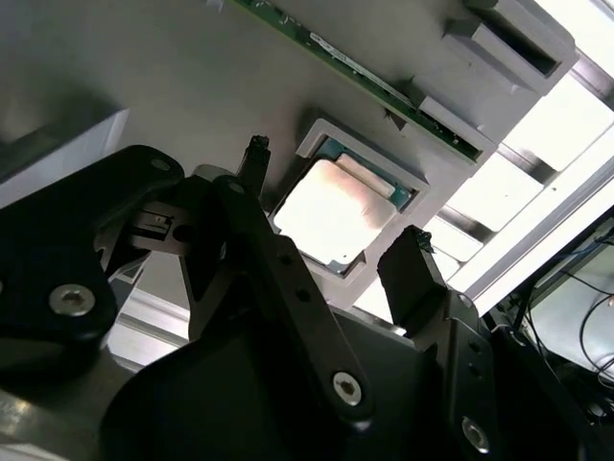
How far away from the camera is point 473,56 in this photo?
14.4 centimetres

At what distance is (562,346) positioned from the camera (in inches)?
50.23

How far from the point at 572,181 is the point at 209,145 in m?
0.171

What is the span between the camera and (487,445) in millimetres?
65

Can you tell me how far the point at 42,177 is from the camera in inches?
4.61

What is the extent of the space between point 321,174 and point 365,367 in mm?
95

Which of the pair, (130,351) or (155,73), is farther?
(130,351)

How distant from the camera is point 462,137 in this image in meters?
0.139

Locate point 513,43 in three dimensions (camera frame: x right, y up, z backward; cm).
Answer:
(7.1, 6.3, -12.7)

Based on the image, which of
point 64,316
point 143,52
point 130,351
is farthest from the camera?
point 130,351

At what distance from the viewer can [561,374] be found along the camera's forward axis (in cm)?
147.0

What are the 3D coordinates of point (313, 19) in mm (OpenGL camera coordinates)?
(3, 77, -140)

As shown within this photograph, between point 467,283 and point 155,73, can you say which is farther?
point 467,283

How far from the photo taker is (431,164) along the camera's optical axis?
0.550 ft

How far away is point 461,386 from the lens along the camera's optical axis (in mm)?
76

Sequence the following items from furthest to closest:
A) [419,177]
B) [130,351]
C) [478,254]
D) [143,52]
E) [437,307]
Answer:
1. [130,351]
2. [478,254]
3. [419,177]
4. [143,52]
5. [437,307]

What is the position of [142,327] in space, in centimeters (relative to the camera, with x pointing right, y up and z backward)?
(-10.3, -6.2, -23.9)

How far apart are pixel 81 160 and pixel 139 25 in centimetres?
5.6

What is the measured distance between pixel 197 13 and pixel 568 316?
4.647 feet

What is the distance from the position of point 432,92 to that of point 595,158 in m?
0.089

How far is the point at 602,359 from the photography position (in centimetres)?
131.2

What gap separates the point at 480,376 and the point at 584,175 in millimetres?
147

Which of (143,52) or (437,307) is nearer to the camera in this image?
(437,307)
